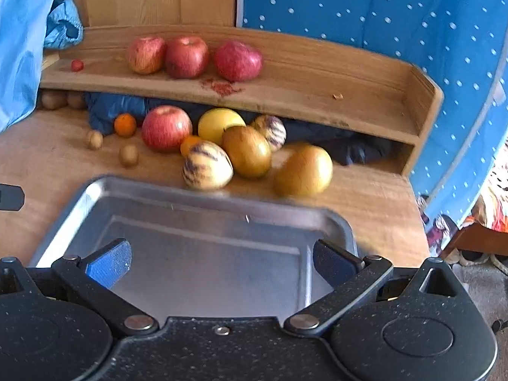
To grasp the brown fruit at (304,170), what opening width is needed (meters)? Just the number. 0.070
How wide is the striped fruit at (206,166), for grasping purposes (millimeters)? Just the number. 53
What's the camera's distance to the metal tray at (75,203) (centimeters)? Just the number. 28.4
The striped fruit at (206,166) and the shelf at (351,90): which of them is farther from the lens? shelf
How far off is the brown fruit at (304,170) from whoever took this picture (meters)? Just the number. 0.292
